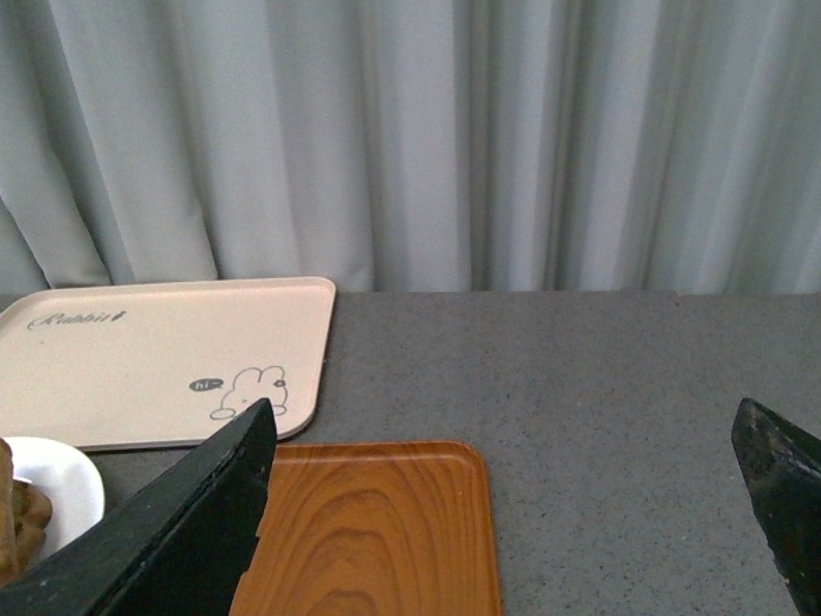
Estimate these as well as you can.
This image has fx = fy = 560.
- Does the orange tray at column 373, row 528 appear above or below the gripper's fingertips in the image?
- Below.
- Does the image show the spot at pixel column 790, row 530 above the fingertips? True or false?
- False.
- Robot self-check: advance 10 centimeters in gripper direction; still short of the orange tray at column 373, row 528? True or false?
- True.
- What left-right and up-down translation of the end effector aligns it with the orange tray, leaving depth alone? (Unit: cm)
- 6 centimeters to the left; 28 centimeters down.
